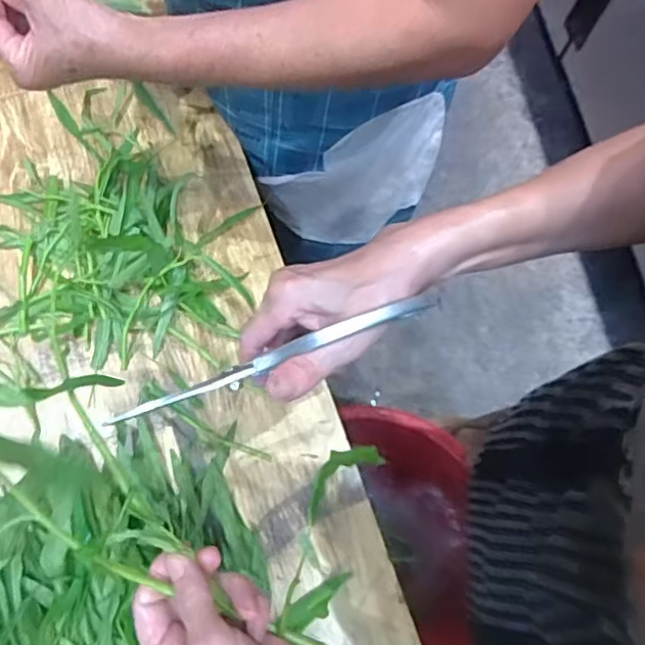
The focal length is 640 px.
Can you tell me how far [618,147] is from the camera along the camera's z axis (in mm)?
385

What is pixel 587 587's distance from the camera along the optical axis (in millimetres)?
443

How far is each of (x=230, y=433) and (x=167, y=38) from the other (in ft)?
1.069

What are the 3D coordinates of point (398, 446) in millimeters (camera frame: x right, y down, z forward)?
(103, 179, 959)

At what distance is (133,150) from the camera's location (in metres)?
0.628

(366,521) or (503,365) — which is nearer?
(366,521)

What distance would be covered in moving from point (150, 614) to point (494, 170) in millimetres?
1252

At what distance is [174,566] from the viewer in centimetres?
34.7

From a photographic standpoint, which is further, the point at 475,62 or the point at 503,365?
the point at 503,365

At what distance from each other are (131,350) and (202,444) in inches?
4.29

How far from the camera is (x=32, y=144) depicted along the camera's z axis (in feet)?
2.011

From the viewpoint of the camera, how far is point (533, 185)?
38.4 cm

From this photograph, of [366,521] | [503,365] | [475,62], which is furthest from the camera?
[503,365]

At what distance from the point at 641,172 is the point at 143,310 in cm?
40.0

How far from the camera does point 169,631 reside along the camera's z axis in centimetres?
33.9

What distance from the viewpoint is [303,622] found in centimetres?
51.4

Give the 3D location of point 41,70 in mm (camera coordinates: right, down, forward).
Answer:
(-183, -164, 386)

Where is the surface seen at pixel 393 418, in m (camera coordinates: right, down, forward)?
(0.093, 0.136, 0.937)

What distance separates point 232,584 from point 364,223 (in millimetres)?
454

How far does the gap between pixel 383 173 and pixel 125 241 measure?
323 millimetres

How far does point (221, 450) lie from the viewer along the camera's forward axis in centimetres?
55.2

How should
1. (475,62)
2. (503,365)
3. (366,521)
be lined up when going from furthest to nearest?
(503,365) → (366,521) → (475,62)
